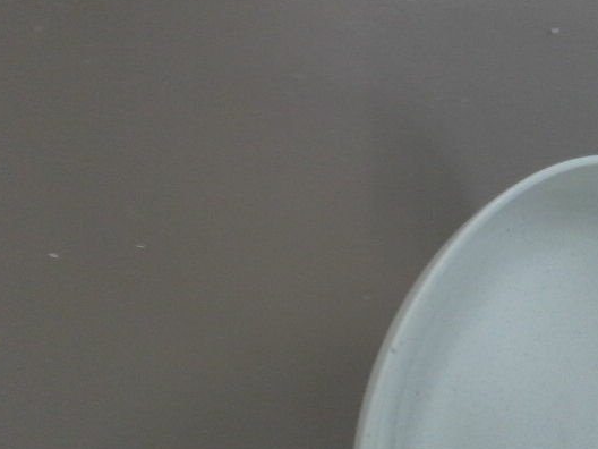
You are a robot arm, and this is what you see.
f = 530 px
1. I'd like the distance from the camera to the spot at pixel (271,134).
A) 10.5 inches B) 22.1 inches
A) 10.5 inches
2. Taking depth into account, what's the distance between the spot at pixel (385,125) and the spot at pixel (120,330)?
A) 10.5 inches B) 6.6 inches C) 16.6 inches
B) 6.6 inches
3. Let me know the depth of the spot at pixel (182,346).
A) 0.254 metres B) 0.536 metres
A) 0.254 metres
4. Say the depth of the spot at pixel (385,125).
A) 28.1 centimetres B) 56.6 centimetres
A) 28.1 centimetres
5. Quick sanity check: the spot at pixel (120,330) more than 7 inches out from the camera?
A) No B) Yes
B) Yes
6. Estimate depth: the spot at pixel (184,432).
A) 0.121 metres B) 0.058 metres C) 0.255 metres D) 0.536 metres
C) 0.255 metres
